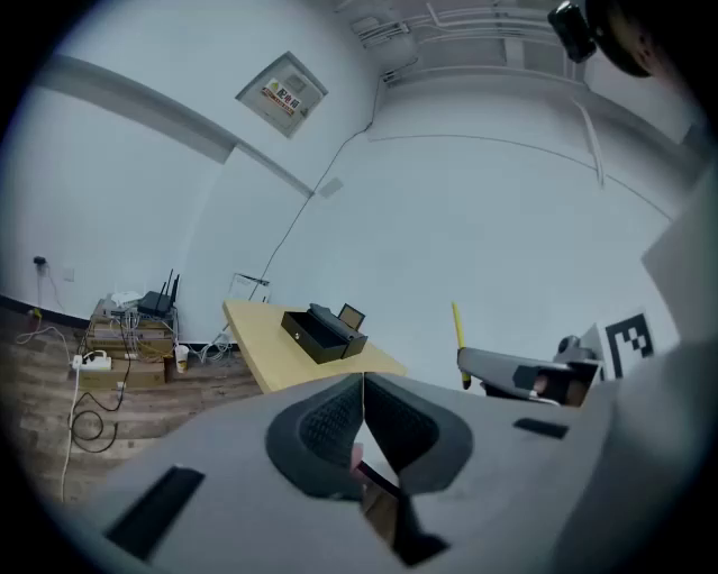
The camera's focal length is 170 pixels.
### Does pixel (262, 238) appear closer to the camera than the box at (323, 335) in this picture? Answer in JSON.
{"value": false}

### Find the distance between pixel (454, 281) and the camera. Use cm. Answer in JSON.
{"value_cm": 70.5}

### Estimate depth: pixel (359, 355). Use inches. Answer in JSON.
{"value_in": 26.0}

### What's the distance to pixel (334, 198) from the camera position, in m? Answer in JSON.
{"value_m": 1.217}

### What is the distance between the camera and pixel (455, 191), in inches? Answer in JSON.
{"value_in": 29.8}

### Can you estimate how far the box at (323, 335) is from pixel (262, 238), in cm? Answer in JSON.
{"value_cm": 90.3}

